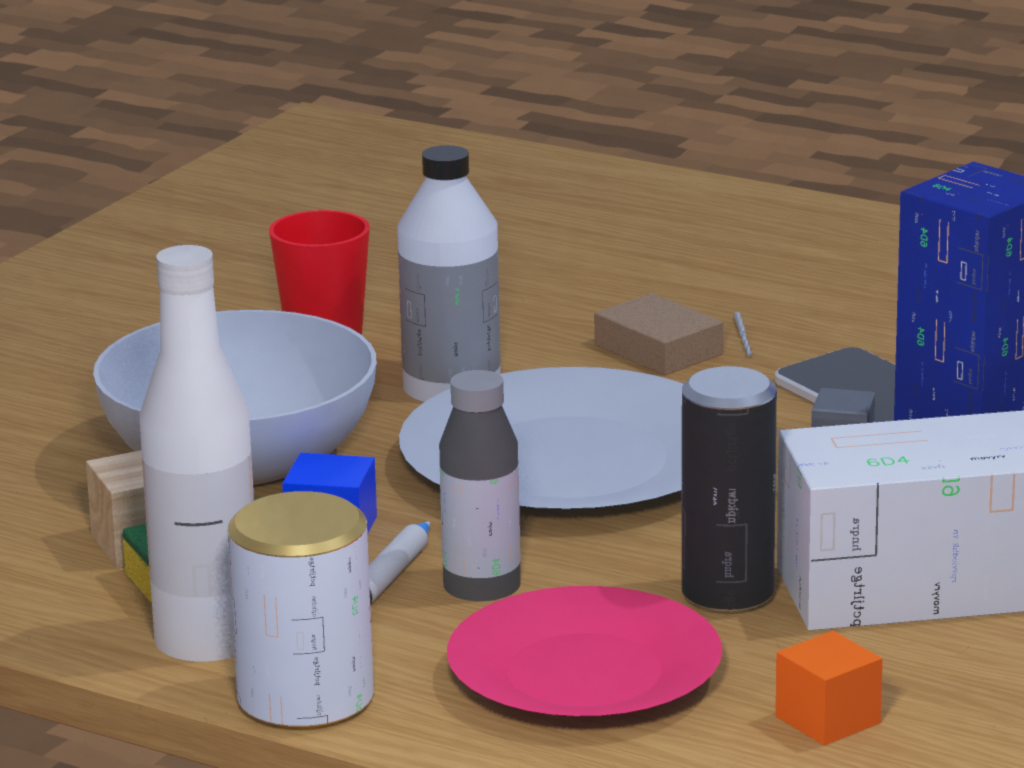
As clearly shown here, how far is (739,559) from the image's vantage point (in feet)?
6.30

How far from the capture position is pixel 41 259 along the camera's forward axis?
2.47 metres

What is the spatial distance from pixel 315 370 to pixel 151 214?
1.336ft

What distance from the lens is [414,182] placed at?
2599 mm

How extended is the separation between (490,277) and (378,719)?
442 mm

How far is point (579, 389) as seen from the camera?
86.74 inches

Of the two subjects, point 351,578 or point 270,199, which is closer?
point 351,578

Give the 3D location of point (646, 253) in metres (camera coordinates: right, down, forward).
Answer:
(0.097, -0.094, 2.455)

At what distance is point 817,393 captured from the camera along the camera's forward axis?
2201mm

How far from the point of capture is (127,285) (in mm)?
2417

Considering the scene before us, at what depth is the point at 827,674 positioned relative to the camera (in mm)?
1789

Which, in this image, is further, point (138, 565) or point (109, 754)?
point (109, 754)

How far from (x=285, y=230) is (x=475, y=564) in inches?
15.50

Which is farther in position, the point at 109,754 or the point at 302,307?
the point at 109,754

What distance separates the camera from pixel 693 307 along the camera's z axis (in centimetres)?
236.0

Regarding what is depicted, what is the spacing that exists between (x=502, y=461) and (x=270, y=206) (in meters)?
0.68

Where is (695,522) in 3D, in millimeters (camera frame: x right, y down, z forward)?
(103, 78, 1921)
